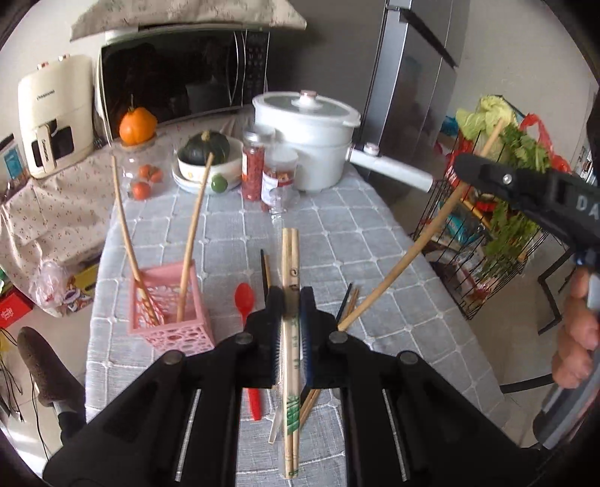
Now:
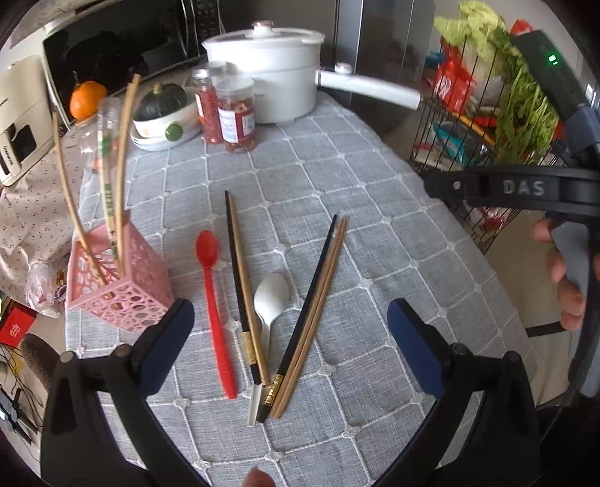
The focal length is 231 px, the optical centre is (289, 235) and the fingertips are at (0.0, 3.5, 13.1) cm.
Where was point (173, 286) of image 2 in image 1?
[212, 325]
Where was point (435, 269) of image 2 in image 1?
[425, 333]
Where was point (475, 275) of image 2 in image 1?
[457, 338]
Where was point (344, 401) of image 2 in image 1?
[346, 427]
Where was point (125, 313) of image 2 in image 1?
[174, 343]
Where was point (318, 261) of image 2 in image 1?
[334, 319]
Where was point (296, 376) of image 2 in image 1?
[311, 406]
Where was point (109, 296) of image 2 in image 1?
[173, 330]
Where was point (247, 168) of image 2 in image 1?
[280, 231]
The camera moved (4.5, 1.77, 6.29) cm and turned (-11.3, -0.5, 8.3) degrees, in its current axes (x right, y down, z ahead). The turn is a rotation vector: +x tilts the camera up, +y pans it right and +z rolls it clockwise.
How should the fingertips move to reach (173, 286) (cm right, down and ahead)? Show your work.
In image 1: (212, 325)
Lens distortion: too large to triangulate
Depth ≈ 23.1 cm
Right of the camera ≈ -13.1 cm
Down from the camera ≈ 5.7 cm
Offset = (right, down, depth) − fingertips = (-13.1, 5.7, 23.1) − (0.0, 3.5, 13.1) = (-13.1, 2.2, 10.0) cm
If I closed now, would that point be between the fingertips? no
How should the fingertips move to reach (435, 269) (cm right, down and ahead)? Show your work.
In image 1: (425, 333)
Lens distortion: too large to triangulate
Depth ≈ 23.9 cm
Right of the camera ≈ 17.8 cm
Down from the camera ≈ 4.2 cm
Offset = (right, down, depth) − fingertips = (17.8, 4.2, 23.9) − (0.0, 3.5, 13.1) = (17.8, 0.7, 10.8) cm
If I closed now, would that point be between the fingertips? no
